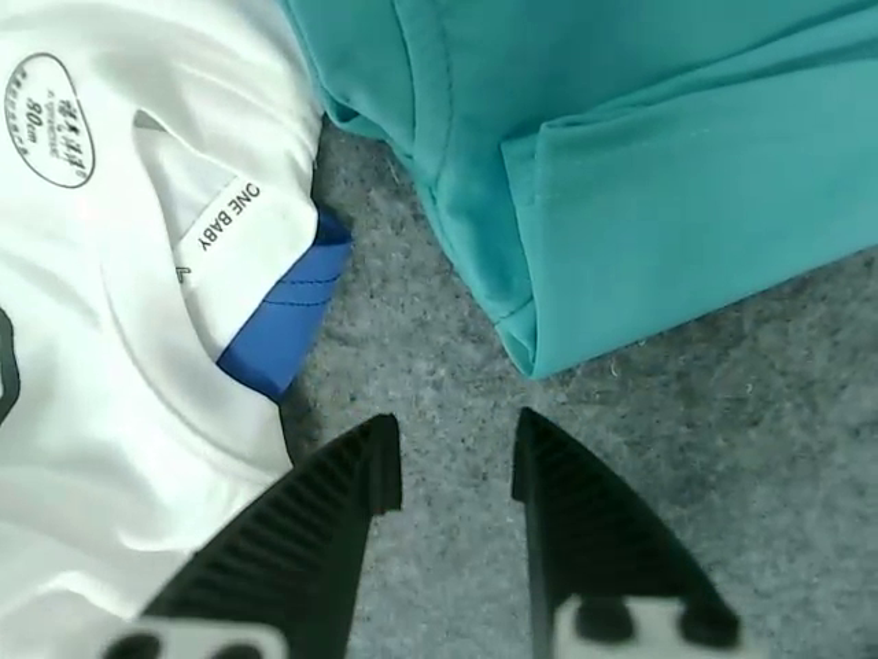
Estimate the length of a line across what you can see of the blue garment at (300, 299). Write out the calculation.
Actual size ≈ 5.3 cm
Edge pixels: (245, 384), (347, 229)
Size in the image = √((347 - 245)² + (384 - 229)²) = 186 px
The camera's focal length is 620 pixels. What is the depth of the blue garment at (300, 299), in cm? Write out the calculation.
Depth = focal length · actual size / size in the image = 620 · 5.3 / 186 = 17.7 cm
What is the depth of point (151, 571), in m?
0.170
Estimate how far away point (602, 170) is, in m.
0.149
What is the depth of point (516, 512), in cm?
22.2
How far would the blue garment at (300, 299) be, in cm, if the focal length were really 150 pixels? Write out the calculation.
Depth = focal length · actual size / size in the image = 150 · 5.3 / 186 = 4.3 cm
